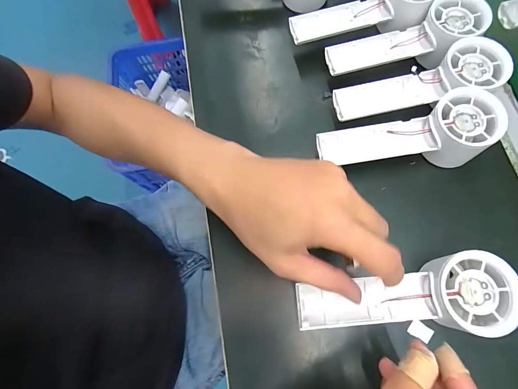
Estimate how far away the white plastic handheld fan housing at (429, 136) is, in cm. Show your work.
Endpoints: (321, 159), (500, 101)
True size ≈ 17.8 cm
Size in pixels = √((500 − 321)² + (159 − 101)²) = 188 px
Focal length ≈ 310 px
Distance = focal length × true size ÷ size in pixels = 310 × 17.8 ÷ 188 = 29.4 cm
